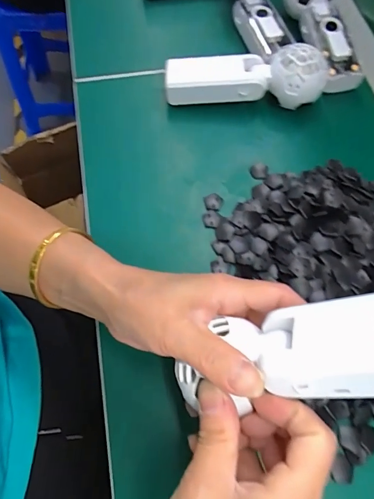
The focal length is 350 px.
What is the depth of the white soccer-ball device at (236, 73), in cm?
38.1
